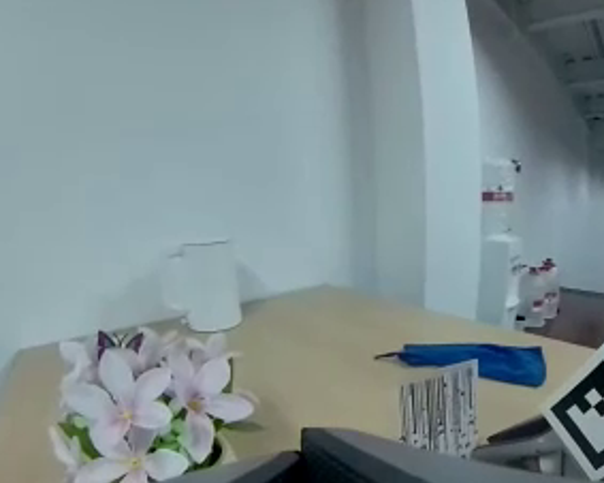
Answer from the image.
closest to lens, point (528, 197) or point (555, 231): point (528, 197)
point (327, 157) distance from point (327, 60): 38cm
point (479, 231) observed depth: 143cm
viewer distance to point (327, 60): 115cm
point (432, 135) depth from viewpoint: 116cm
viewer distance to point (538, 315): 233cm
